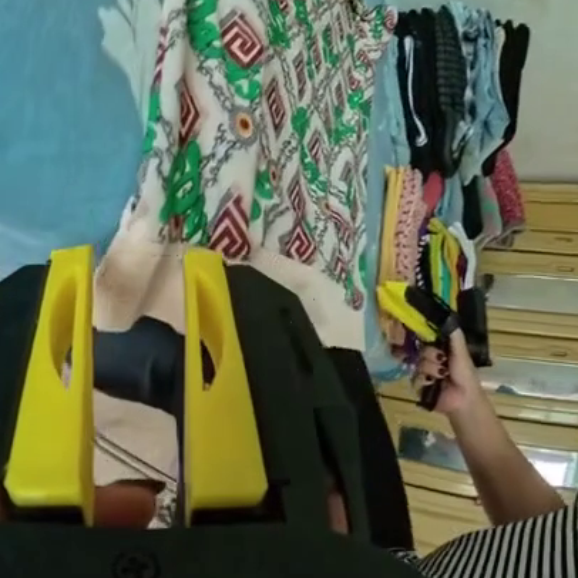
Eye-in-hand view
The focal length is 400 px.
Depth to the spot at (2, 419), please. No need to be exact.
Roughly 6 cm from the viewpoint.

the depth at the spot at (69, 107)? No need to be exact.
14 cm, roughly.

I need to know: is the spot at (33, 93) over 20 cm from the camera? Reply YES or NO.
NO

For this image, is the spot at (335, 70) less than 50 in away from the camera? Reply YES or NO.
YES

